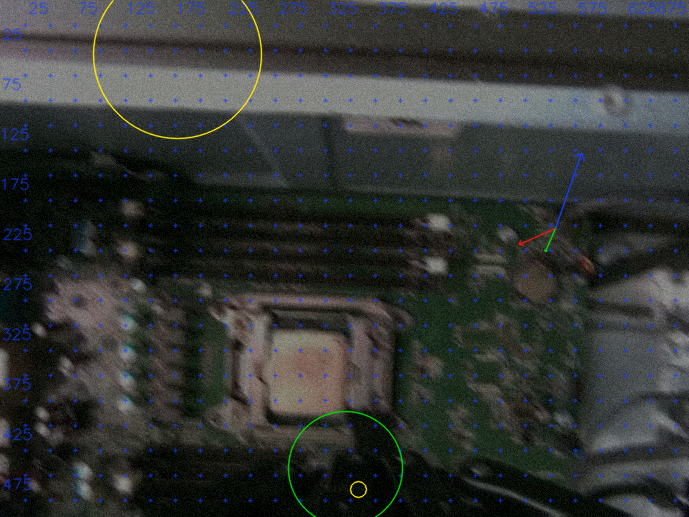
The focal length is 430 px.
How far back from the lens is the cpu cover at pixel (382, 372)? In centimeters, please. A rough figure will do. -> ~21 centimeters.
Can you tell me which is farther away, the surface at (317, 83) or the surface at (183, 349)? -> The surface at (183, 349).
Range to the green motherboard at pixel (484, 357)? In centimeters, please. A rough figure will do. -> ~22 centimeters.
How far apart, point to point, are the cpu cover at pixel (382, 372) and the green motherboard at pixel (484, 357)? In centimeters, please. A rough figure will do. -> ~5 centimeters.
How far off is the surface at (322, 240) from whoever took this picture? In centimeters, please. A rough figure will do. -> ~22 centimeters.
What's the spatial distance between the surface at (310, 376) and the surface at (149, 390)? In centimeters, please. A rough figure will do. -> ~9 centimeters.
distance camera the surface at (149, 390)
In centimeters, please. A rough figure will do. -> ~22 centimeters.
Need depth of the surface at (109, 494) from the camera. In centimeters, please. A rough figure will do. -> ~22 centimeters.
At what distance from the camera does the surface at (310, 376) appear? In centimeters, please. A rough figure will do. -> ~21 centimeters.
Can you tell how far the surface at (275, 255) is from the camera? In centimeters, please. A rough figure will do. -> ~22 centimeters.
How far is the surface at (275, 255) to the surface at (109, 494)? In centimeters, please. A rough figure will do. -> ~15 centimeters.
